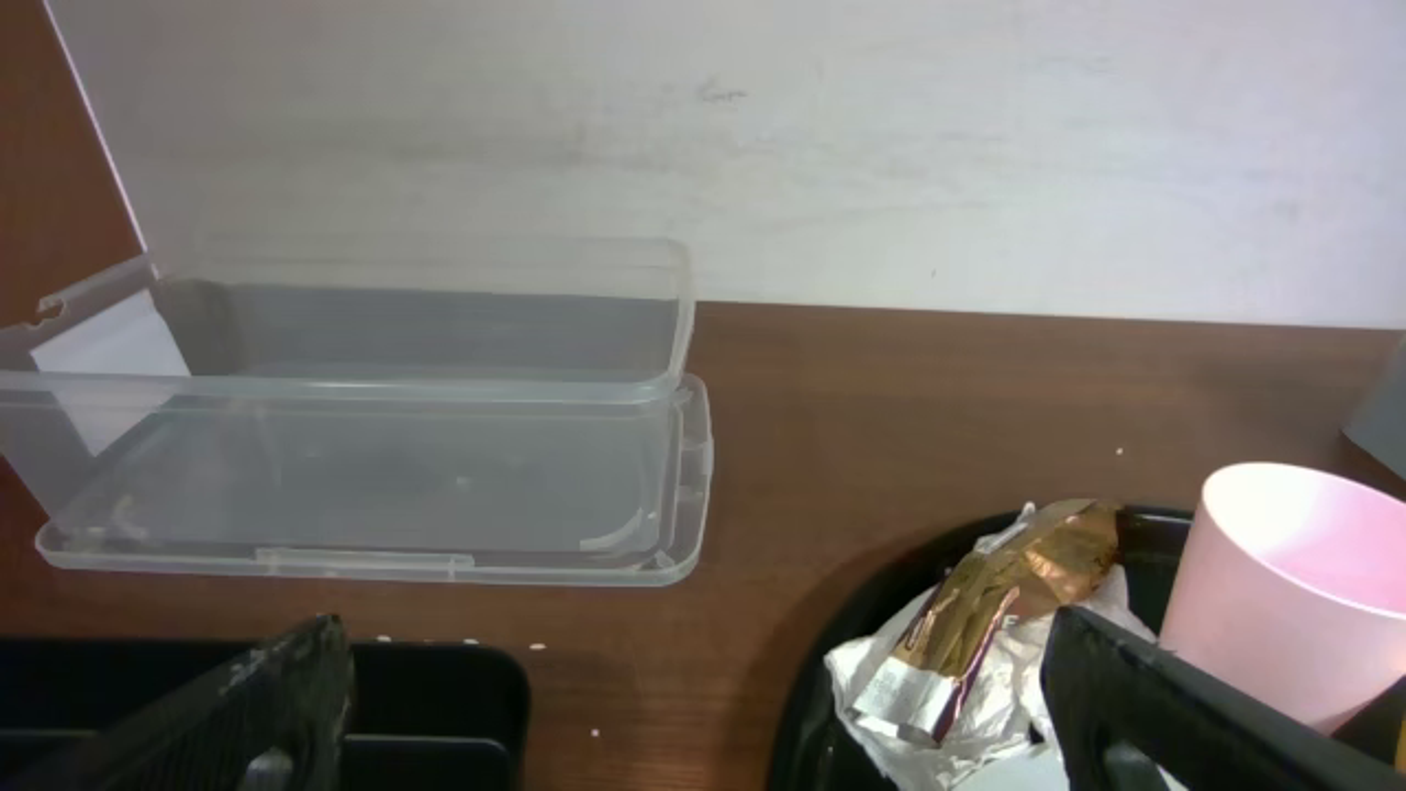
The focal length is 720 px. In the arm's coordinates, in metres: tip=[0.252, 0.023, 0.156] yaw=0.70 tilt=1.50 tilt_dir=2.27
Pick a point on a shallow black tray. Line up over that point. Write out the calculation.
Shallow black tray: at (818, 756)
Going straight down, the gripper lands: below the picture
Offset right in the picture ≈ 0.045 m
Offset up in the picture ≈ 0.093 m
Picture right, in the arm's axes = (cos(yaw), sin(yaw)) = (cos(0.70), sin(0.70)) = (0.765, 0.644)
Picture up, in the arm's axes = (-sin(yaw), cos(yaw)) = (-0.644, 0.765)
Move = offset right * picture right + offset up * picture up = 0.045 * (0.765, 0.644) + 0.093 * (-0.644, 0.765) = (-0.025, 0.100) m
New position = tip + move = (0.252, 0.023) + (-0.025, 0.100) = (0.227, 0.123) m
Distance to move = sqrt((-0.025)^2 + 0.100^2) = 0.103 m
Lined up to begin with (within 0.02 m)? 0.103 >= 0.02, so no
